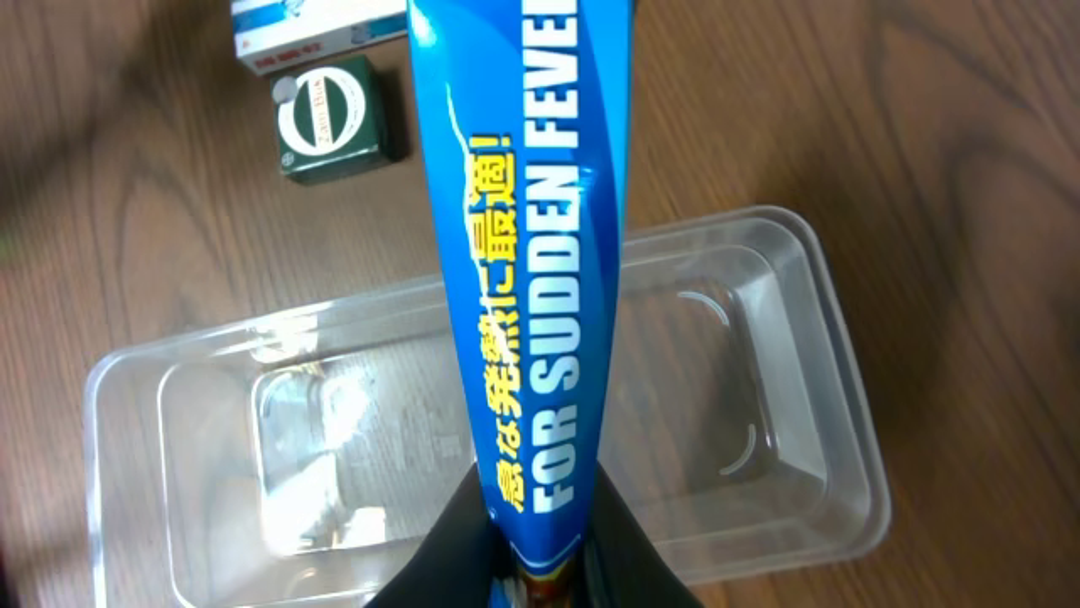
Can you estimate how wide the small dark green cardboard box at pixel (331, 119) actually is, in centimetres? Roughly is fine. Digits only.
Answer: 6
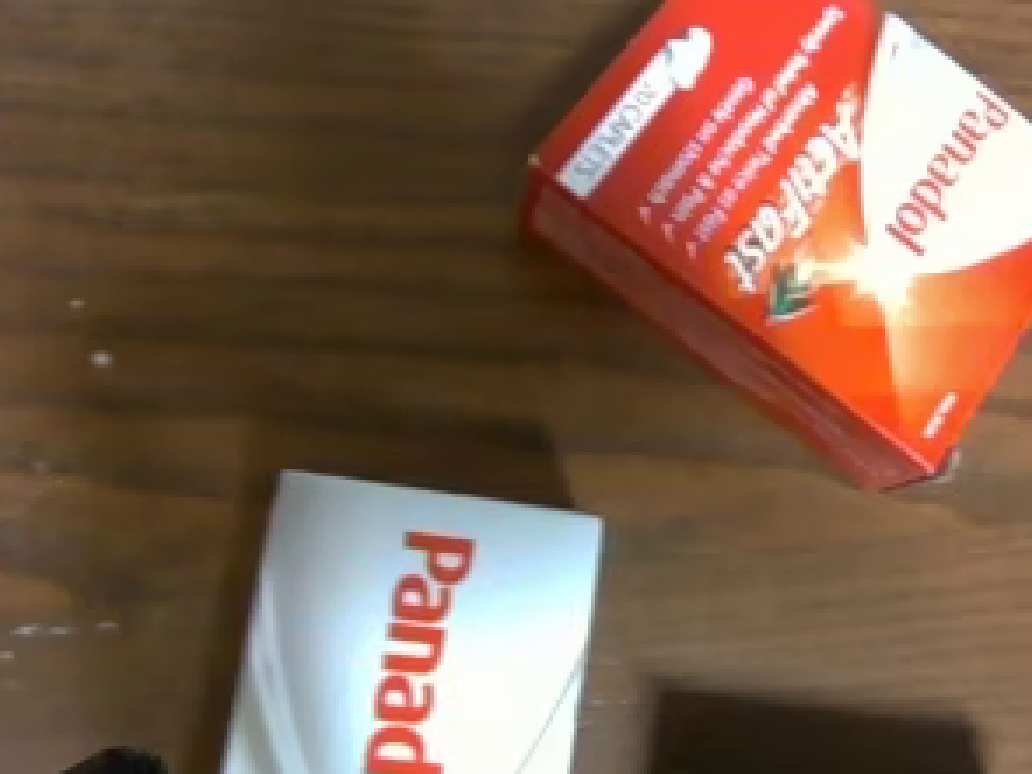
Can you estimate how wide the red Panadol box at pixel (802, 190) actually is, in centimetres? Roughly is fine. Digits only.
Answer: 9
